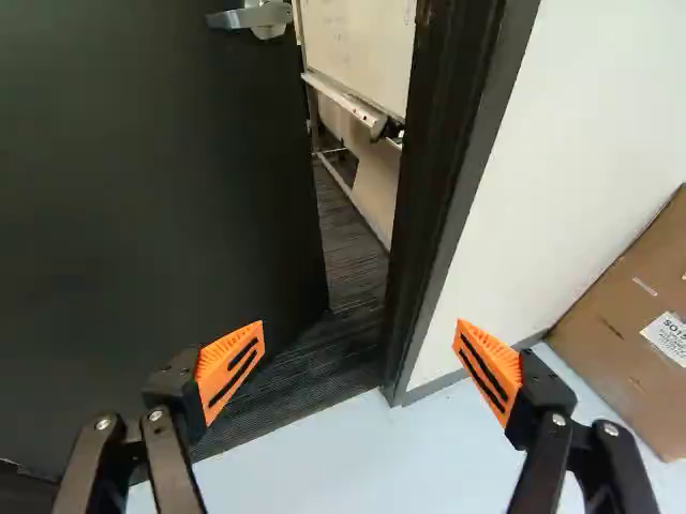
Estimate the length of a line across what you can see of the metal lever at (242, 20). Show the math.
Actual span ~ 14.3 cm
Endpoints: (207, 20), (292, 20)
Span in pixels = 292 - 207 = 85 px
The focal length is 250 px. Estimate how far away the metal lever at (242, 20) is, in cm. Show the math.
Distance = focal length * actual span / span in pixels = 250 * 14.3 / 85 = 42.1 cm
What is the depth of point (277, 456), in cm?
80.3
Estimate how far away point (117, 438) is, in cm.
9.6
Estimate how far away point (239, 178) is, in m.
0.589
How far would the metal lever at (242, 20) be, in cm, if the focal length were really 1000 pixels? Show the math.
Distance = focal length * actual span / span in pixels = 1000 * 14.3 / 85 = 168.2 cm
